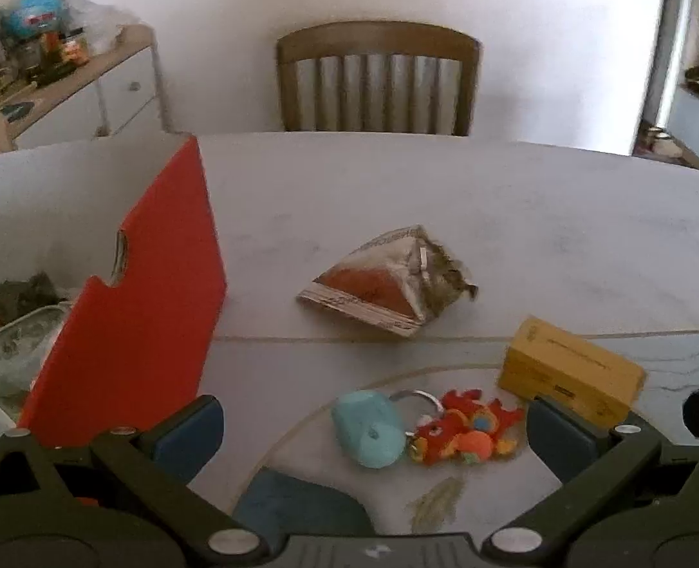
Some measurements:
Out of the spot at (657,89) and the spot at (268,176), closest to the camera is the spot at (268,176).
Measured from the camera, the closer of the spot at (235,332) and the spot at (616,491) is the spot at (616,491).
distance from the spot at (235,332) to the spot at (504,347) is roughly 0.16 m
